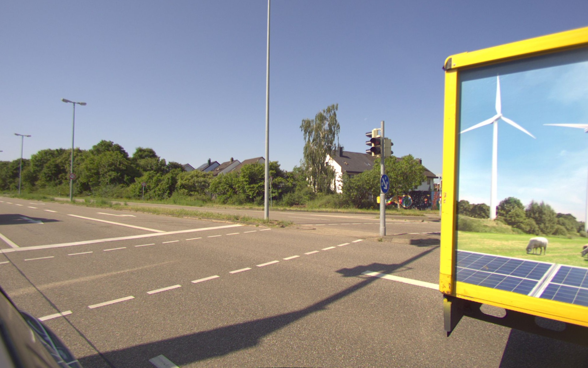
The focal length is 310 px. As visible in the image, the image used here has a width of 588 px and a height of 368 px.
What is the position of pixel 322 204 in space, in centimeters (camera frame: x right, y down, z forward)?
(321, 203, 3028)

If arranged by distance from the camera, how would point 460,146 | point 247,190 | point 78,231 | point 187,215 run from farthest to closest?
point 247,190
point 187,215
point 78,231
point 460,146

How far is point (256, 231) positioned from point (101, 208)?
17.9 metres

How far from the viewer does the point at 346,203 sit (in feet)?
97.2

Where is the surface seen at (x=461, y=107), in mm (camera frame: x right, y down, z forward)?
(1080, -463, 1924)

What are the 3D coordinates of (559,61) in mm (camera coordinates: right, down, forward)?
(1427, -624, 1614)

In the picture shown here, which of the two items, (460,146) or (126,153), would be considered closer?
(460,146)

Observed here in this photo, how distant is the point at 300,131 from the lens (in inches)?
1578

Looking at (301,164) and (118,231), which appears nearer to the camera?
(118,231)

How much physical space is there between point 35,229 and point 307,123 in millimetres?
32259

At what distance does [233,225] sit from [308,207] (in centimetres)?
1865

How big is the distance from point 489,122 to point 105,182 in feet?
224

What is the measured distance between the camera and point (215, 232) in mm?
10339

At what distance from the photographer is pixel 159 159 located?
75009 mm

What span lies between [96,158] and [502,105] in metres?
74.8

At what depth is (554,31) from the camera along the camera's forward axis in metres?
1.57

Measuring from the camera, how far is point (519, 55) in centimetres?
172

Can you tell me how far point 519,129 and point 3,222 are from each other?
18.9 meters

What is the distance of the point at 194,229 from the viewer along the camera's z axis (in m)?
11.0

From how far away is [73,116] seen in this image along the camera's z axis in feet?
104

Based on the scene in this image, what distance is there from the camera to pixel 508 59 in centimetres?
176

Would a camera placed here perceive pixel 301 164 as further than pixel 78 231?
Yes

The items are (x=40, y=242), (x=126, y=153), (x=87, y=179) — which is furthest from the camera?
(x=126, y=153)
